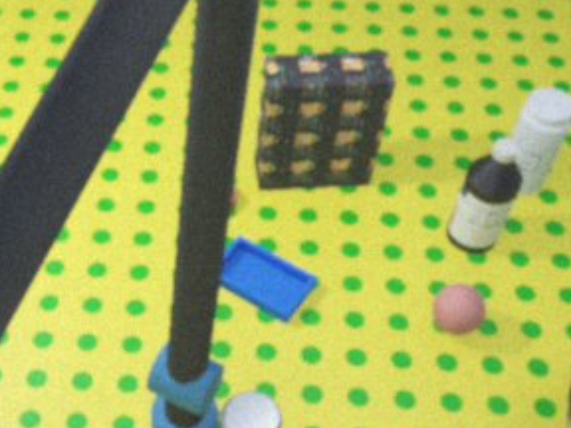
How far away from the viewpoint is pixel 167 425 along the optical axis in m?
1.110

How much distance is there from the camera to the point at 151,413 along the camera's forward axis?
1.120 m

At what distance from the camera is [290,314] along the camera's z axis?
4.099 ft

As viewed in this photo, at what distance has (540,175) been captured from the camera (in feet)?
4.597

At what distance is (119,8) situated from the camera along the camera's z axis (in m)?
0.554

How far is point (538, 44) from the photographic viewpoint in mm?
1647

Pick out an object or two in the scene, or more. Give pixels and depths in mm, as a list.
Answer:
- ball (458, 310): 1226 mm
- tray (264, 280): 1294 mm
